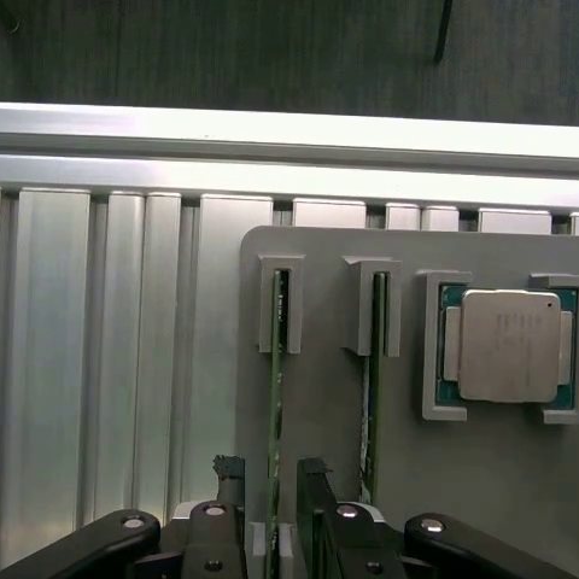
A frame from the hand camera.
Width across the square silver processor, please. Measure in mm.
~40 millimeters.

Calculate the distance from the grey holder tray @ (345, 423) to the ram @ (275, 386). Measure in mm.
~41 millimeters.

